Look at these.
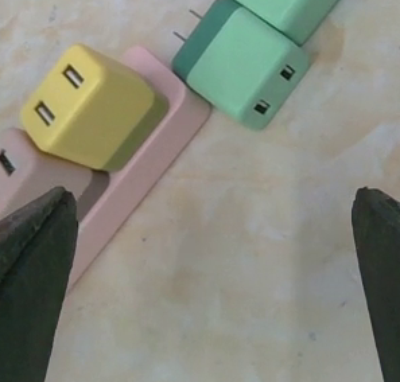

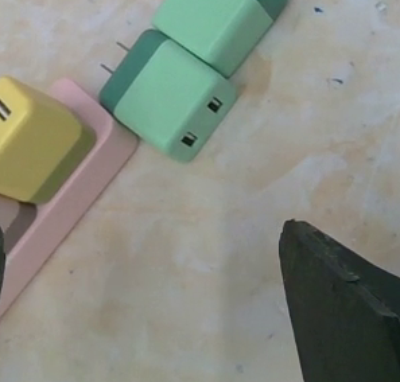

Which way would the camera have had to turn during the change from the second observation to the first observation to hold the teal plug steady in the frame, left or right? right
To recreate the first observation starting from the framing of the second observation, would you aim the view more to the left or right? left
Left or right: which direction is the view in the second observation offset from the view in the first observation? right
